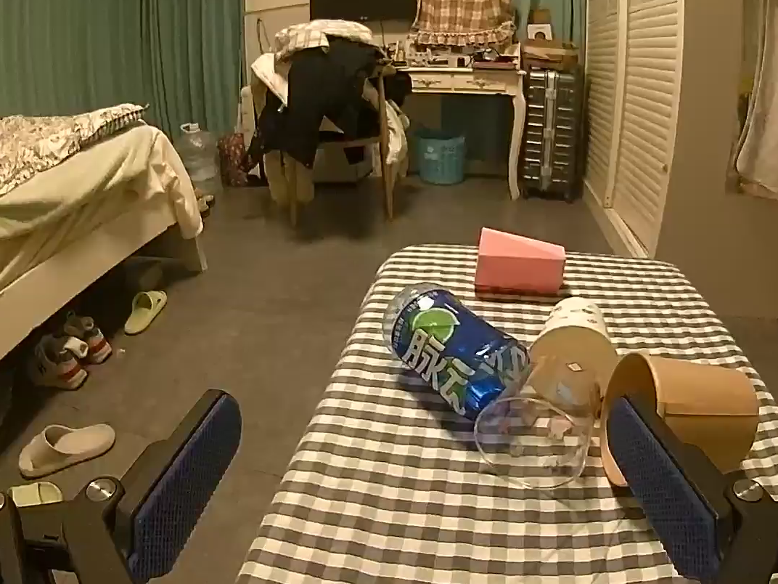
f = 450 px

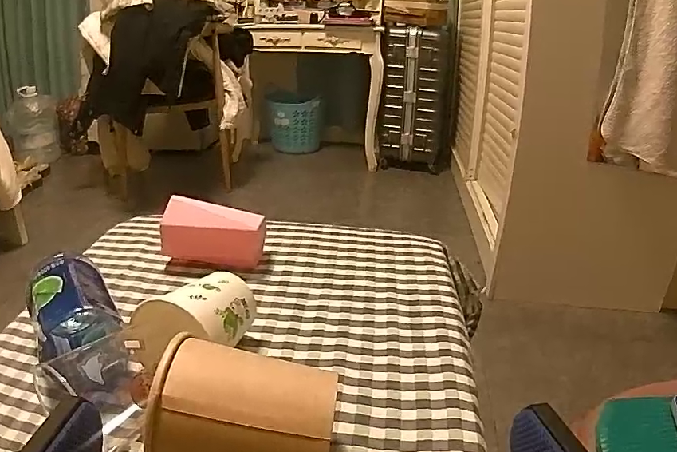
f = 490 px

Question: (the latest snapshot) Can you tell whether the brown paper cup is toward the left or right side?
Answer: Left

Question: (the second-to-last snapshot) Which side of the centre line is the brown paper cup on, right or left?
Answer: Right

